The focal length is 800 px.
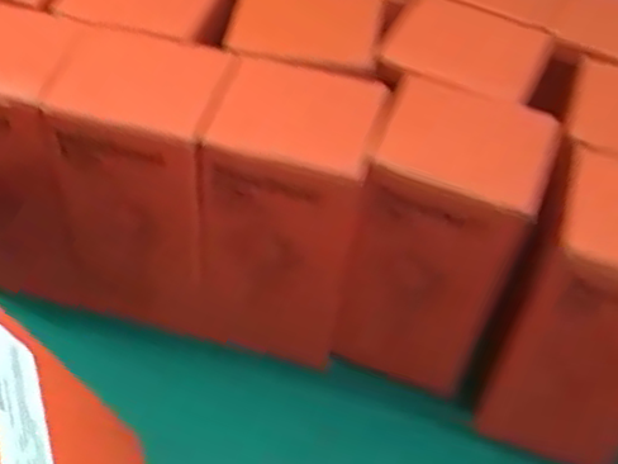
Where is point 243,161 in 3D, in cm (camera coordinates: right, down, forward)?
(-3.3, -3.5, 40.0)

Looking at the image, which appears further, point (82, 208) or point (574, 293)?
point (82, 208)

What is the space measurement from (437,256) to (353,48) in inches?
6.74

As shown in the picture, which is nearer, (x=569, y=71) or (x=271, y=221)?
(x=271, y=221)

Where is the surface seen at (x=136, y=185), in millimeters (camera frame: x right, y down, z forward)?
(-94, -25, 435)

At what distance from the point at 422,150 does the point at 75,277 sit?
227 mm

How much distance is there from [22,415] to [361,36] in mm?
338

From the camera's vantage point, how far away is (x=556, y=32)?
18.28 inches

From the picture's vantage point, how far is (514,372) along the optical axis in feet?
1.48

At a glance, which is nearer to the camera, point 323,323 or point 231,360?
point 323,323

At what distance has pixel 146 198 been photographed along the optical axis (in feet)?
1.44

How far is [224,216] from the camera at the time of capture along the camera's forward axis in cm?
43.2

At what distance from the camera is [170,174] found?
42.1cm

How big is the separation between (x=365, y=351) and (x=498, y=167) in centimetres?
13.7

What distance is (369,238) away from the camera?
0.42 meters

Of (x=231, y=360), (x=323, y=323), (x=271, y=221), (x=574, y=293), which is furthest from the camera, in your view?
(x=231, y=360)

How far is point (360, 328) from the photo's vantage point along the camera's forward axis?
474 mm

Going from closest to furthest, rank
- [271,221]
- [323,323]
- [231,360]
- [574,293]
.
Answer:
[574,293], [271,221], [323,323], [231,360]

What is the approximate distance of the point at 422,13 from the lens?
1.579 feet

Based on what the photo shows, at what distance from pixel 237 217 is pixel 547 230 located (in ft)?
0.52

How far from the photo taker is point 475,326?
1.474 ft

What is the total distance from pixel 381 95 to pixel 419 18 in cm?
6.7

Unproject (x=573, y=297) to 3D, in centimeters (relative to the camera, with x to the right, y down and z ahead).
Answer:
(12.7, 3.1, 38.8)
